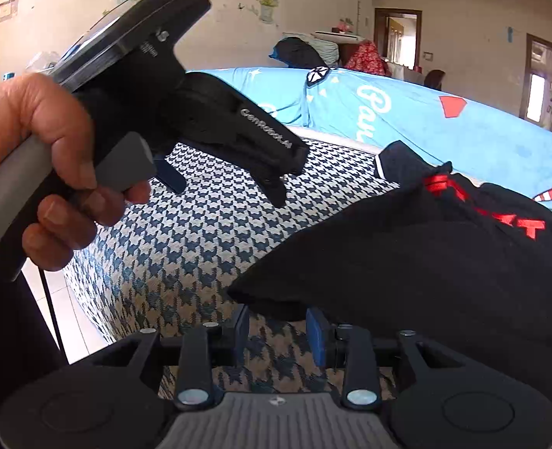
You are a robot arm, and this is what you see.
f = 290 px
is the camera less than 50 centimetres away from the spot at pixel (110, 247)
yes

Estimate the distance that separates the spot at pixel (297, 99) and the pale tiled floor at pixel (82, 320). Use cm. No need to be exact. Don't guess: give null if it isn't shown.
81 centimetres

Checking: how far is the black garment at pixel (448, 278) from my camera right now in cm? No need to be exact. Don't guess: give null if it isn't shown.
22 centimetres

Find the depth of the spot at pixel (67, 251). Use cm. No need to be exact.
12 centimetres

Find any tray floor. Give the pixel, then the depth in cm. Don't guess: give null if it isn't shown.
null

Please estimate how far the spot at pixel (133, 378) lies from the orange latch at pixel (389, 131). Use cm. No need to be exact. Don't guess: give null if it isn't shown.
null

